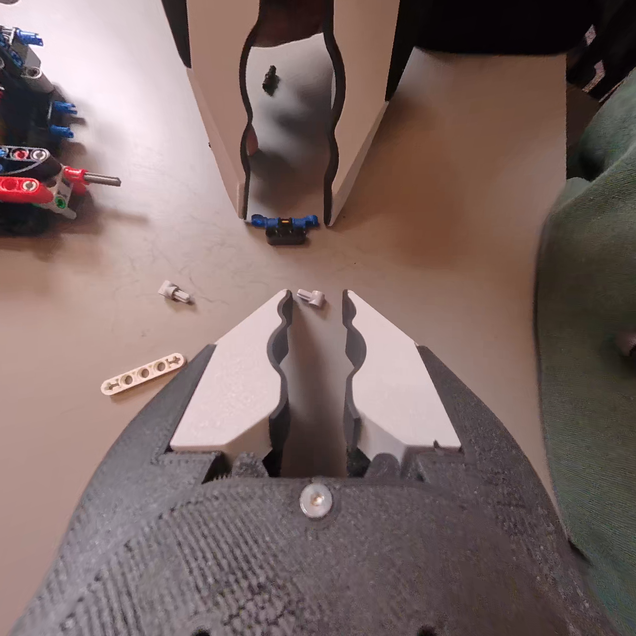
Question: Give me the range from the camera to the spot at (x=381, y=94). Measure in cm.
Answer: 11.7 cm

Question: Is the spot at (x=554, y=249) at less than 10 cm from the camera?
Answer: no

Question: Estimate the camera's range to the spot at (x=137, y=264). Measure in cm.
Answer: 14.7 cm

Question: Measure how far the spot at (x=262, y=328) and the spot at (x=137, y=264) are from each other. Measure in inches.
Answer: 3.8 in

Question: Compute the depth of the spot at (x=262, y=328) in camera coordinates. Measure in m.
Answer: 0.103 m

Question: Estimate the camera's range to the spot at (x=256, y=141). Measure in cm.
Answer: 16.5 cm

